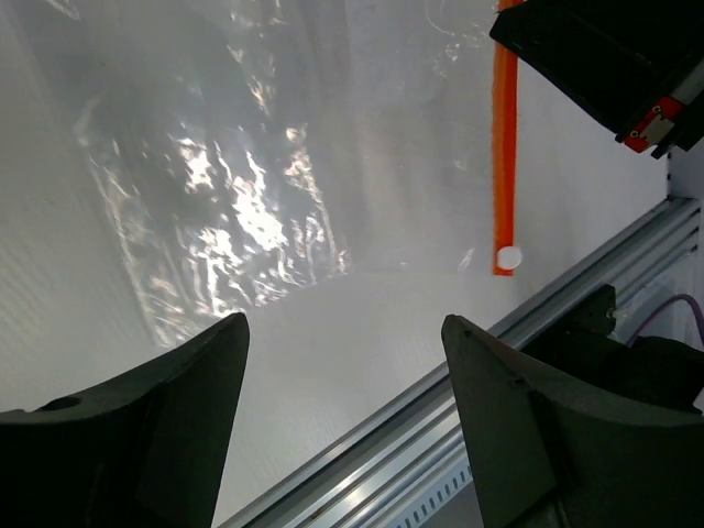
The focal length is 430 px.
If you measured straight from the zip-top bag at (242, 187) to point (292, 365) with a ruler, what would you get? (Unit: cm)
approx. 13.8 cm
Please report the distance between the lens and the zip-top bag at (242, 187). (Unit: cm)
approx. 27.1 cm
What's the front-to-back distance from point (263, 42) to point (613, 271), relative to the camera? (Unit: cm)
approx. 26.8 cm
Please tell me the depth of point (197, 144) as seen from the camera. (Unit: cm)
approx. 25.1 cm
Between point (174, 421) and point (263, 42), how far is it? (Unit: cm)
approx. 23.8 cm
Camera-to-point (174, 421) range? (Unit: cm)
approx. 8.5 cm
